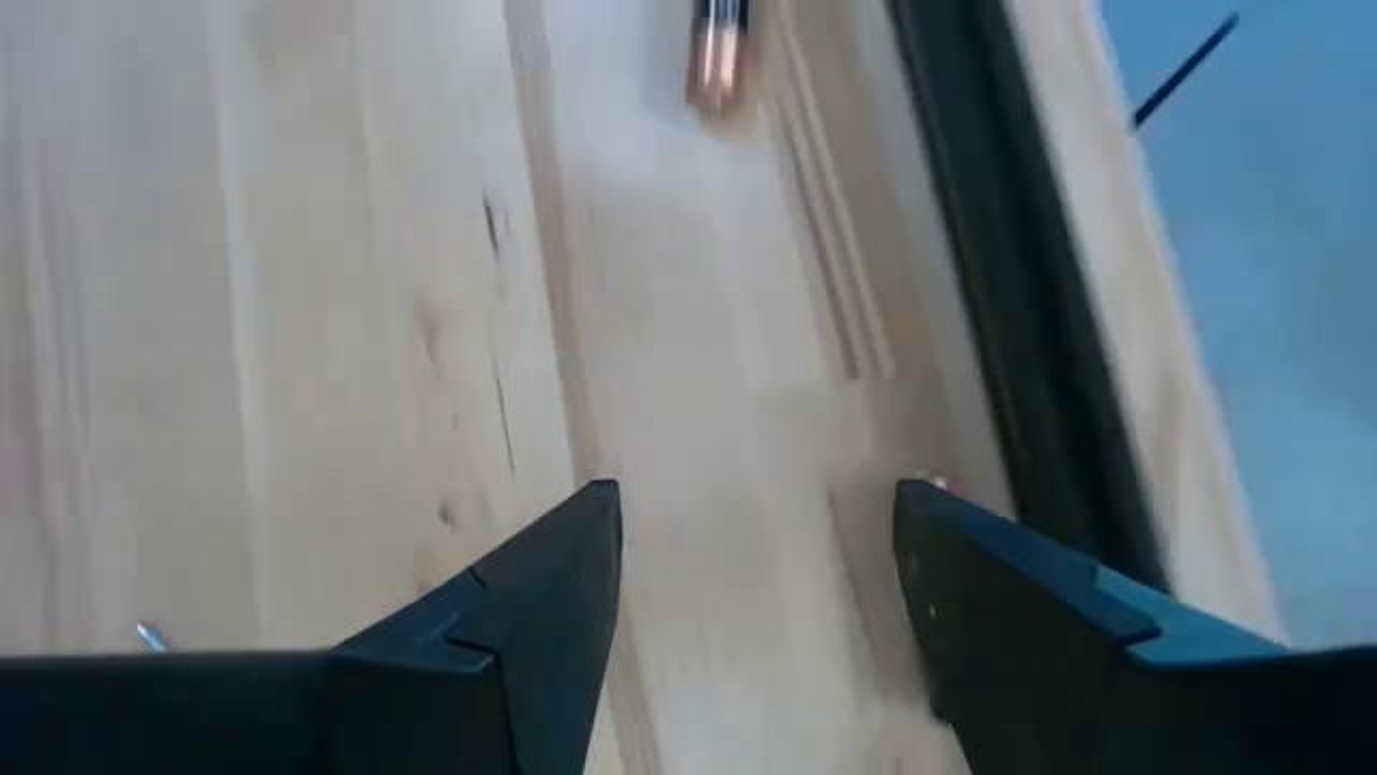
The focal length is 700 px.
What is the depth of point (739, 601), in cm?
15.6
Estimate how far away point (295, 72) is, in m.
0.19
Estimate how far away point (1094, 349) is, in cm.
14.0
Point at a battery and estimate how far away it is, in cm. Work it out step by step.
Pixel: (717, 52)
Edge pixels: (692, 55), (746, 61)
Size in pixels = √((746 - 692)² + (61 - 55)²) = 54 px
Real size ≈ 1.3 cm
Depth = focal length × real size / size in pixels = 700 × 1.3 / 54 = 16.9 cm
